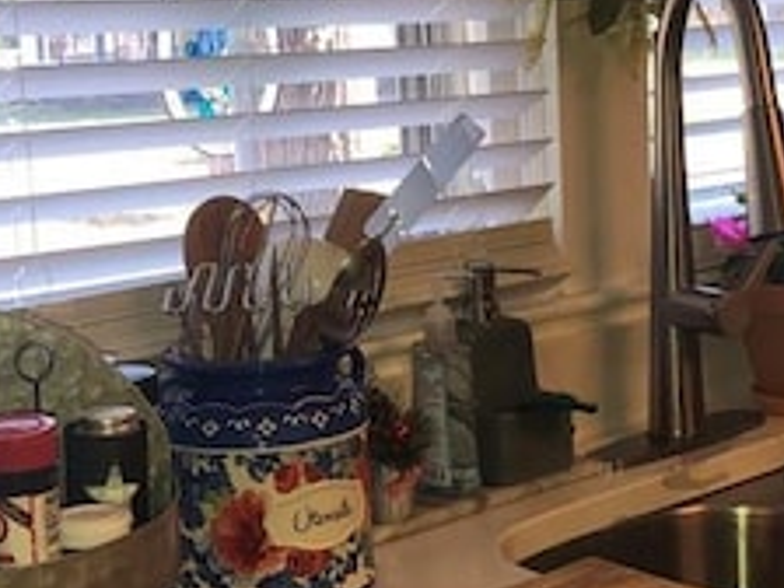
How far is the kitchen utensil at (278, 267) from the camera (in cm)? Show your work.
Edges: (284, 195), (277, 360)
Actual size ≈ 11.9 cm
Apparent size = √((284 − 277)² + (360 − 195)²) = 165 px
Focal length ≈ 1820 px
Depth = focal length × actual size ÷ apparent size = 1820 × 11.9 ÷ 165 = 131.3 cm
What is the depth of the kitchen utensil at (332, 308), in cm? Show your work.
Edges: (387, 247), (289, 356)
Actual size ≈ 10.6 cm
Apparent size = √((387 − 289)² + (356 − 247)²) = 147 px
Depth = focal length × actual size ÷ apparent size = 1820 × 10.6 ÷ 147 = 131.2 cm
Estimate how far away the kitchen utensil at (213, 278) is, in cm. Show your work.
Edges: (226, 195), (206, 359)
Actual size ≈ 11.8 cm
Apparent size = √((226 − 206)² + (359 − 195)²) = 165 px
Depth = focal length × actual size ÷ apparent size = 1820 × 11.8 ÷ 165 = 130.2 cm
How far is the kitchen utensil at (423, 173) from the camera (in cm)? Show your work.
Edges: (477, 119), (379, 240)
Actual size ≈ 12.2 cm
Apparent size = √((477 − 379)² + (240 − 119)²) = 156 px
Depth = focal length × actual size ÷ apparent size = 1820 × 12.2 ÷ 156 = 142.3 cm
